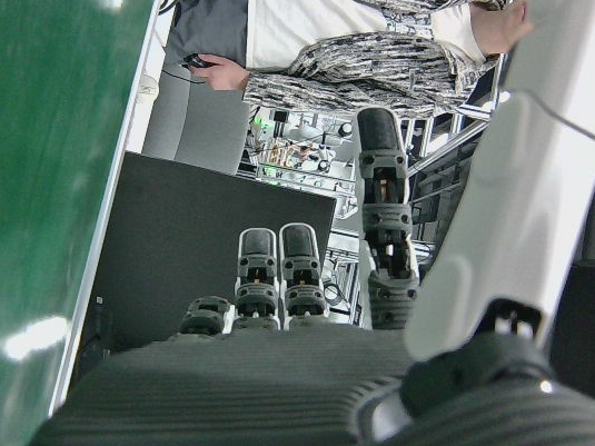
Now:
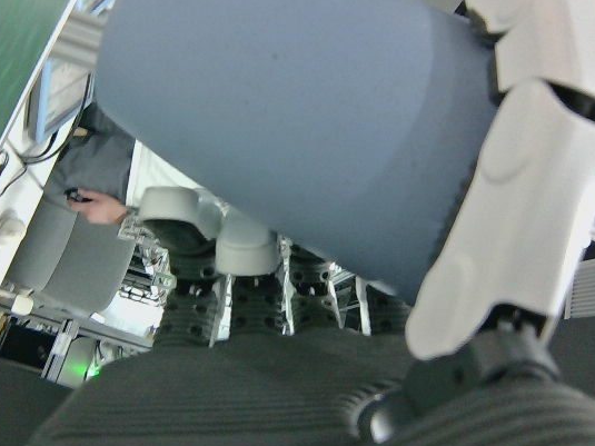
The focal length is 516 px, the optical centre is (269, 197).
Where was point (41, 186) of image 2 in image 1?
[163, 46]
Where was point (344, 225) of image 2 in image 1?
out of view
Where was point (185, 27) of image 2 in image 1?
out of view
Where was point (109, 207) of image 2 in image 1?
[231, 71]
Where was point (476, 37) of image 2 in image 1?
out of view
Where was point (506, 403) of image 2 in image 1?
on the gripper
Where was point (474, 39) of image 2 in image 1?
out of view
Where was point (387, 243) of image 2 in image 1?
out of view
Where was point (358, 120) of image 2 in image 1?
out of view
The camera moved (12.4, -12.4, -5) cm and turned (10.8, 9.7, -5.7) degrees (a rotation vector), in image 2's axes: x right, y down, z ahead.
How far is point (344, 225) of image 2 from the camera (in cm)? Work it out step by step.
Match in image 1: out of view, so can't triangulate
Depth by eye ≈ 13.2 cm
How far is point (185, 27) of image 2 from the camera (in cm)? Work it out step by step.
Match in image 1: out of view, so can't triangulate
Depth by eye ≈ 14.3 cm
